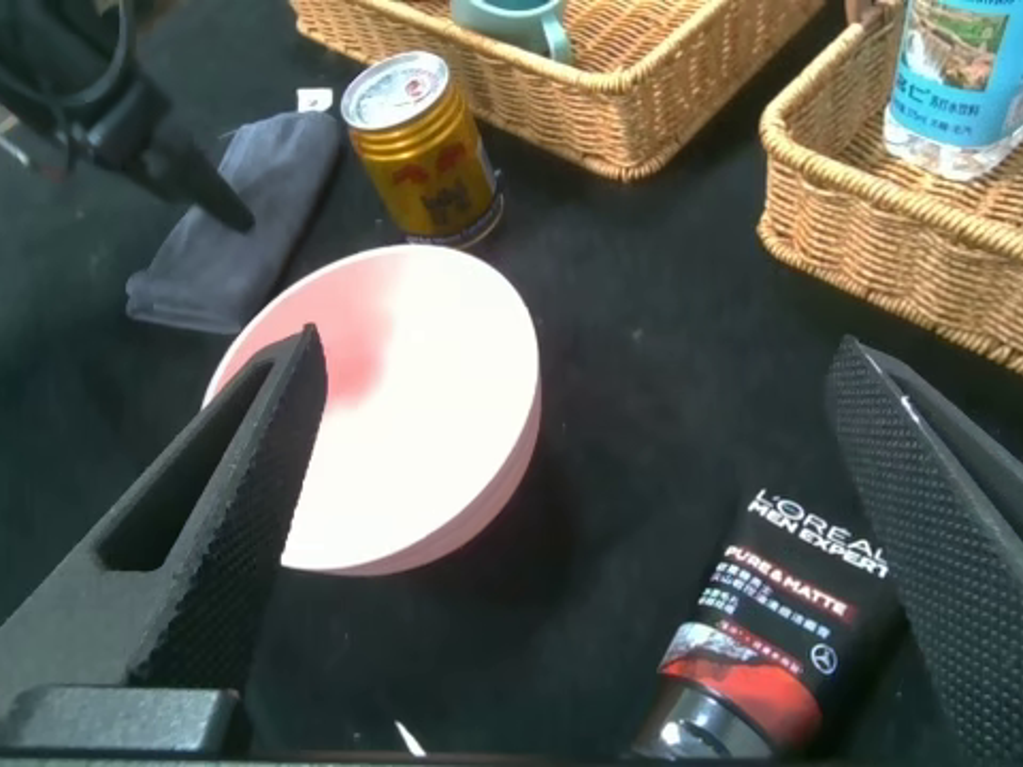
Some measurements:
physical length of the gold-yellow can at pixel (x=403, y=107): 10.6 cm.
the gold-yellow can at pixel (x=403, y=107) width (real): 6.0 cm.
